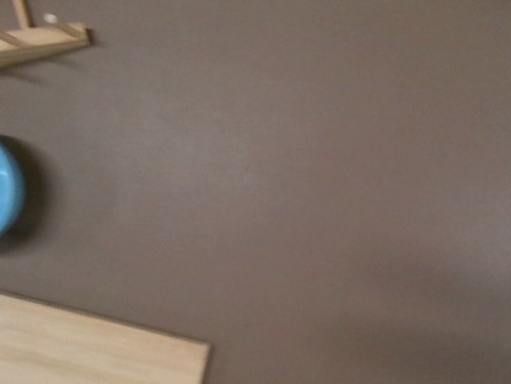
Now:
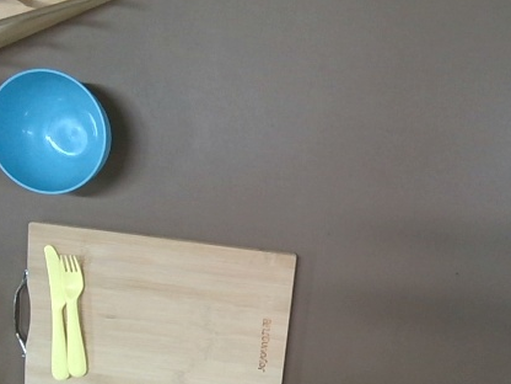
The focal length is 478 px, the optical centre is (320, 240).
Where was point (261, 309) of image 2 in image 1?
out of view
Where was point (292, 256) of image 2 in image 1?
[205, 346]
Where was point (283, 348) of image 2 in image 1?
out of view
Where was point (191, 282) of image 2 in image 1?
[89, 361]
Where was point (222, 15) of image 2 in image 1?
[161, 86]
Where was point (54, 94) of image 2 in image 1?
out of view
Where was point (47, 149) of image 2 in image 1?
out of view
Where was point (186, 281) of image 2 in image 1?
[84, 360]
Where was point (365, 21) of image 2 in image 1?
[308, 111]
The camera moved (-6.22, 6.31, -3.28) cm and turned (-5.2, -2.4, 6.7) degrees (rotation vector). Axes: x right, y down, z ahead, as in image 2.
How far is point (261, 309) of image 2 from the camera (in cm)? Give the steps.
Match in image 1: out of view, so can't triangulate
Depth ≈ 58.9 cm
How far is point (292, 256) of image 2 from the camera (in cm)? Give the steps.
Match in image 1: (205, 346)
Lens distortion: small
Without the rotation = (205, 346) rotated by (5.2, 2.4, -6.7) degrees = (238, 312)
Parallax in y = 312 - 256 = 56 px
Pixels from centre = 312 - 240 = 72 px
Depth = (focal length * move down - pixels from centre * move ahead) / parallax = (478 * 6.31 - 72 * (-3.28)) / 56 = (3016.18 - (-236.16)) / 56 = 3252.34 / 56 = 58.1 cm
